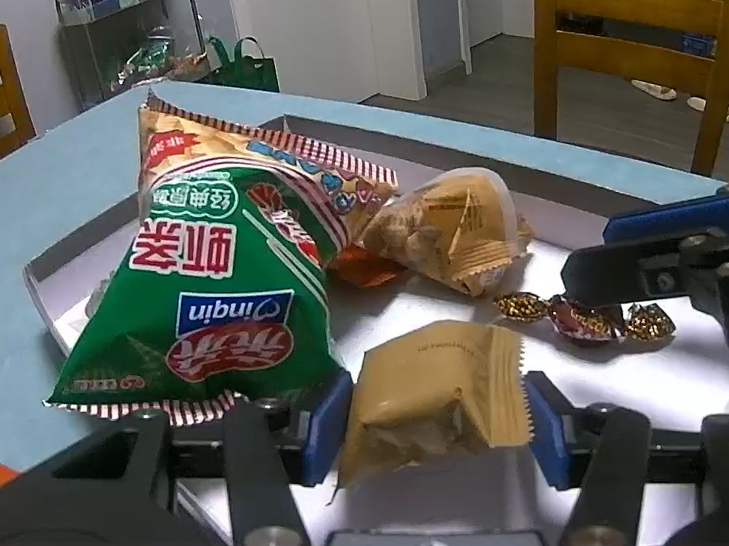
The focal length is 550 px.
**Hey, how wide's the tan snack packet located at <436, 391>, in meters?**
0.05m

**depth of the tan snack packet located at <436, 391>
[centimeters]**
13cm

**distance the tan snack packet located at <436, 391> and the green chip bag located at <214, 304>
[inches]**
3in

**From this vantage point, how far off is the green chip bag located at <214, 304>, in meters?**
0.15m

